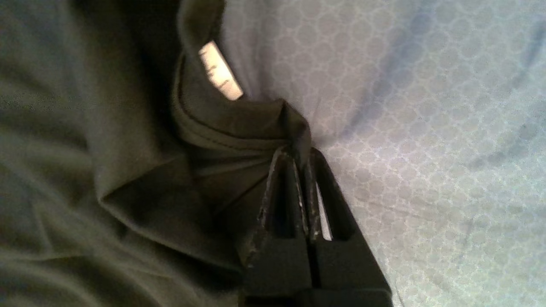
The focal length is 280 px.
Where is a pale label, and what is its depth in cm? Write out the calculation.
Pixel: (220, 71)
Edges: (203, 45), (234, 100)
Size in the image = sqrt((234 - 203)^2 + (100 - 45)^2) = 63 px
Real size: about 2.3 cm
Distance = focal length * real size / size in the image = 280 * 2.3 / 63 = 10.2 cm
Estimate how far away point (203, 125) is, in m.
0.110
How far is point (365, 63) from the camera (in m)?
0.107
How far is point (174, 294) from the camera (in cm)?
13.8
